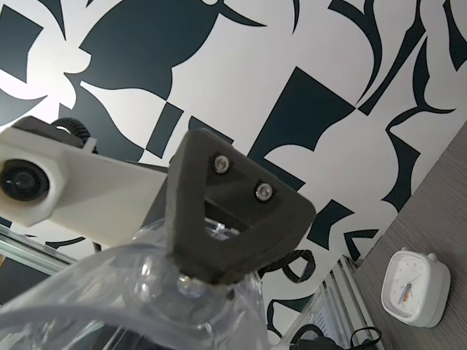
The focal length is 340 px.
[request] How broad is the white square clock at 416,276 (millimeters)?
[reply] 92
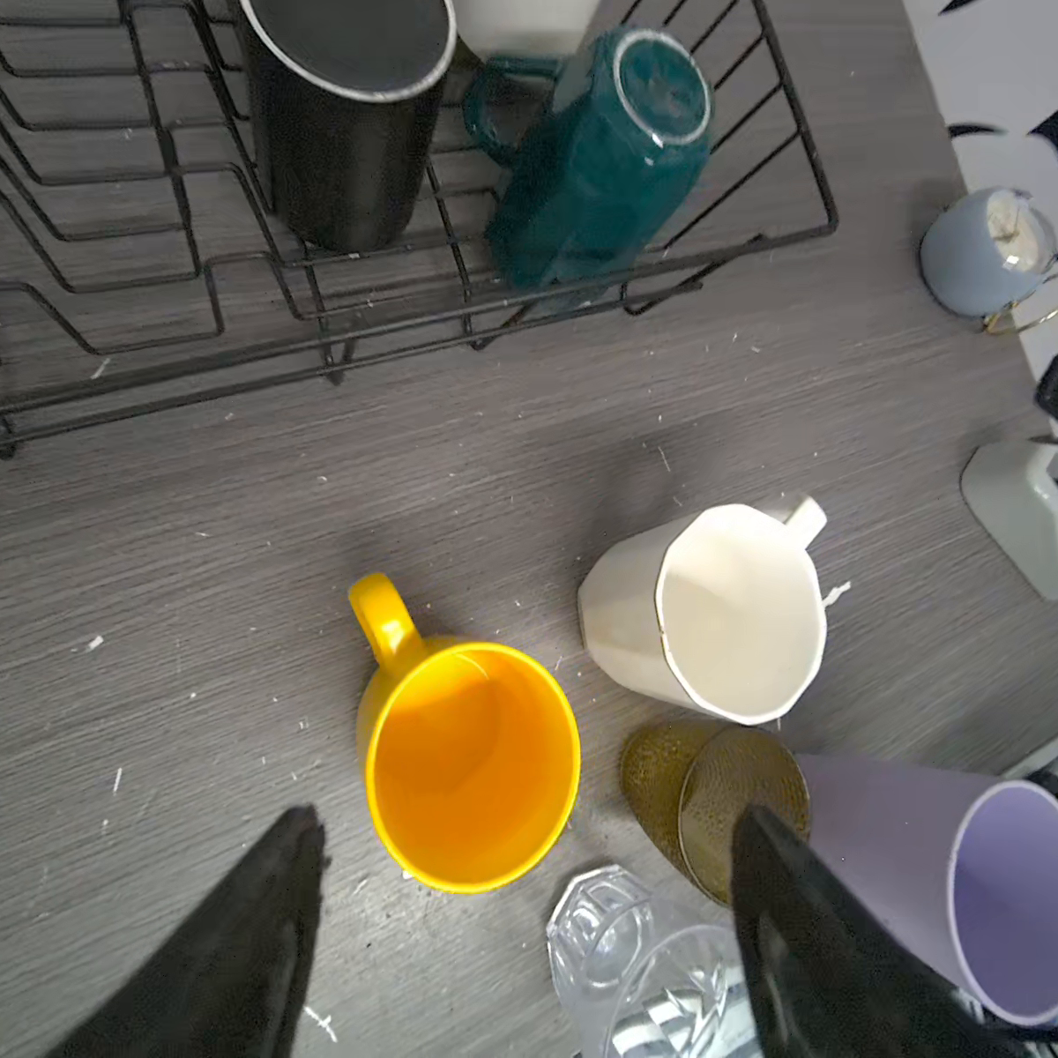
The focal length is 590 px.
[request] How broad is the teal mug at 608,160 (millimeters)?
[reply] 95
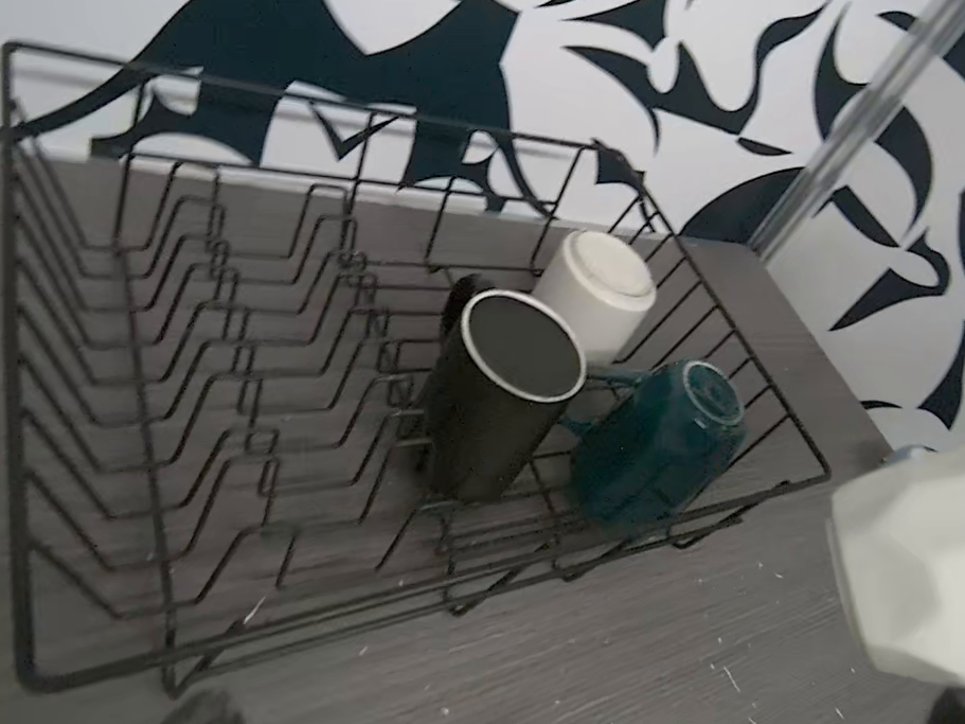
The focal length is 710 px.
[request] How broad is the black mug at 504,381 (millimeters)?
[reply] 80
